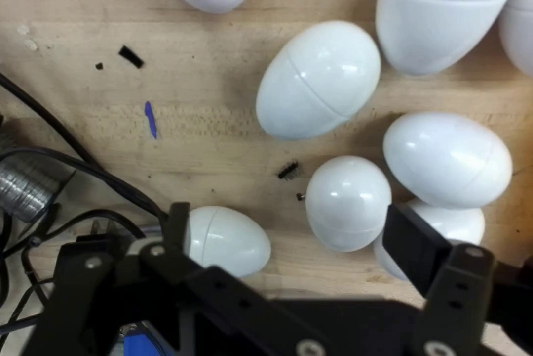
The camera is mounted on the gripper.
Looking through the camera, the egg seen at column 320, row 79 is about 153 millimetres away.
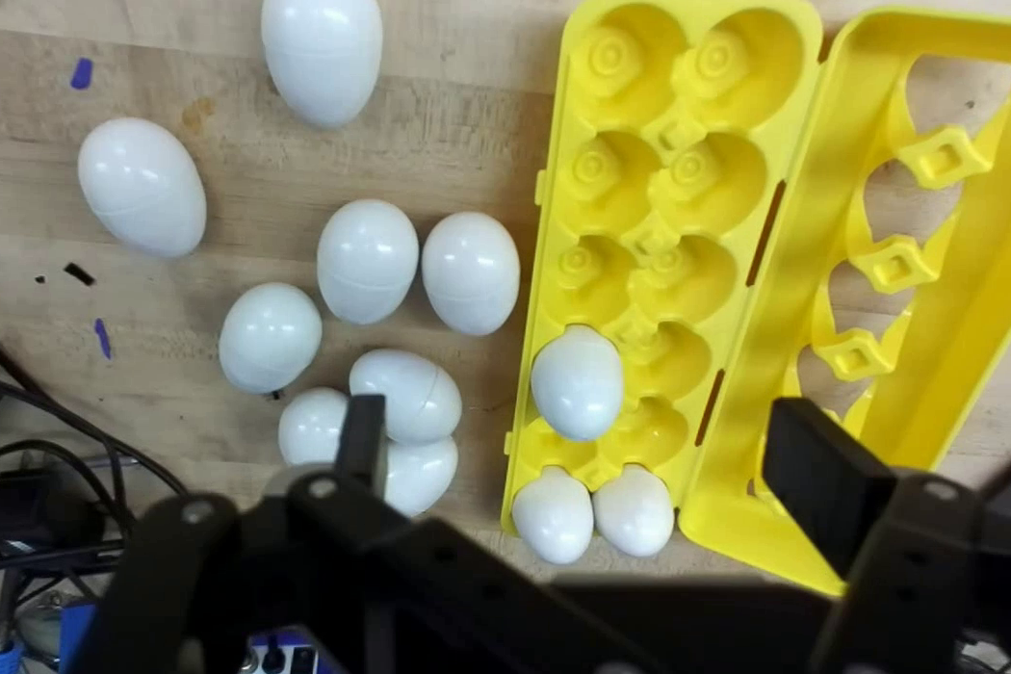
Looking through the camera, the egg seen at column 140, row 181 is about 282 millimetres away.
